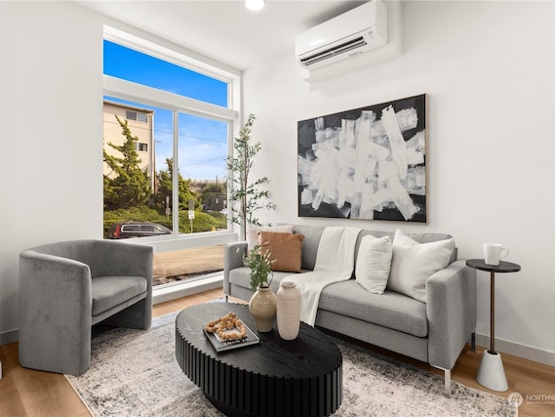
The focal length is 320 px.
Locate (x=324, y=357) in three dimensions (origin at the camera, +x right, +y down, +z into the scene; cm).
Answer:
(22, 70, 151)

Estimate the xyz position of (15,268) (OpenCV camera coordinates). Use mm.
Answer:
(-2098, 475, 2509)

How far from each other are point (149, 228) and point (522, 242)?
11.0 feet

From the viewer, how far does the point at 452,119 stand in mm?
2613

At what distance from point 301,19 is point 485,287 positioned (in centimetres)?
285

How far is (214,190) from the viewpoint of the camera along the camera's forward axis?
4192 mm

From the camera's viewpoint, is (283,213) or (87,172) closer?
(87,172)

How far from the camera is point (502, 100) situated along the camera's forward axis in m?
2.39

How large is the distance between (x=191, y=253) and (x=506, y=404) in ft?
10.7

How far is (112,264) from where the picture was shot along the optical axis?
2.73 metres

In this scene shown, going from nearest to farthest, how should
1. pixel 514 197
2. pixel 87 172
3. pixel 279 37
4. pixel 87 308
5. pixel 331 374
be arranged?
1. pixel 331 374
2. pixel 87 308
3. pixel 514 197
4. pixel 87 172
5. pixel 279 37

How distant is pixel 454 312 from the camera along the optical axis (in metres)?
1.92

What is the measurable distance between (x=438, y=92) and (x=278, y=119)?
5.87 feet

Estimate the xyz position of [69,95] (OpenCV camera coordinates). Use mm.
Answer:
(-1863, -1014, 2829)

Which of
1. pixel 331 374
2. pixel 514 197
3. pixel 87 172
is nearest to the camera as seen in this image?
pixel 331 374

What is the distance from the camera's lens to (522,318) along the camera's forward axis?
2.32 m

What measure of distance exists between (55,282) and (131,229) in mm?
1433

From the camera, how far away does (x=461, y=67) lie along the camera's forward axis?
2.56 meters

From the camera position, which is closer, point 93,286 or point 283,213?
point 93,286

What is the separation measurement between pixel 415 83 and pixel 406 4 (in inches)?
27.4

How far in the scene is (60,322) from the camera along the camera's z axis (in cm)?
197

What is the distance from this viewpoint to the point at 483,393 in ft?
6.16
